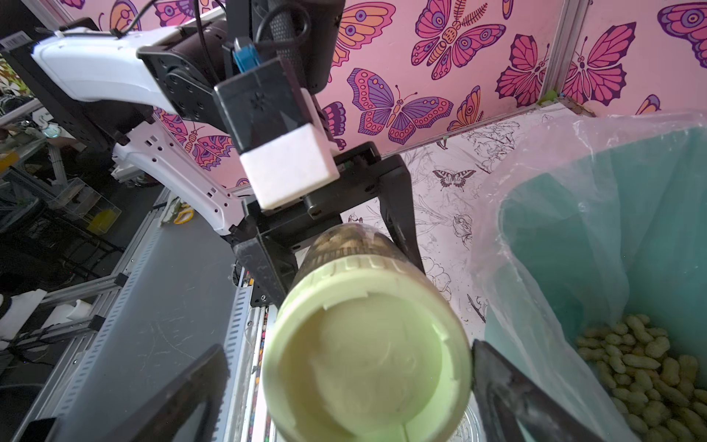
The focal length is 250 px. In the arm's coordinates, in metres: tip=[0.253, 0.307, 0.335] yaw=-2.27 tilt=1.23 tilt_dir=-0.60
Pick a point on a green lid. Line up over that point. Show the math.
Green lid: at (366, 358)
Going straight down, the gripper lands at: (348, 358)
Offset right in the picture ≈ 0.007 m
Offset up in the picture ≈ 0.001 m
Picture right, in the arm's axes = (cos(yaw), sin(yaw)) = (cos(-2.27), sin(-2.27)) = (-0.644, -0.765)
Picture up, in the arm's axes = (-sin(yaw), cos(yaw)) = (0.765, -0.644)
Move = offset right · picture right + offset up · picture up = 0.007 · (-0.644, -0.765) + 0.001 · (0.765, -0.644) = (-0.004, -0.006) m
Target = tip + move = (0.253, 0.307) + (-0.004, -0.006) = (0.249, 0.301) m
Distance to move = √((-0.004)² + (-0.006)²) = 0.007 m
Lined up before the move (within 0.02 m)? 0.007 < 0.02, so yes
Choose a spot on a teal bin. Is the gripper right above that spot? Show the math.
Teal bin: at (590, 251)
Going straight down, the gripper lands at: (348, 358)
Offset right in the picture ≈ 0.188 m
Offset up in the picture ≈ 0.106 m
Picture right, in the arm's axes = (cos(yaw), sin(yaw)) = (cos(-2.27), sin(-2.27)) = (-0.644, -0.765)
Picture up, in the arm's axes = (-sin(yaw), cos(yaw)) = (0.765, -0.644)
Move = offset right · picture right + offset up · picture up = 0.188 · (-0.644, -0.765) + 0.106 · (0.765, -0.644) = (-0.040, -0.212) m
Target = tip + move = (0.253, 0.307) + (-0.040, -0.212) = (0.213, 0.095) m
Distance to move = √((-0.040)² + (-0.212)²) = 0.216 m
Lined up (within 0.02 m)? 0.216 ≥ 0.02, so no
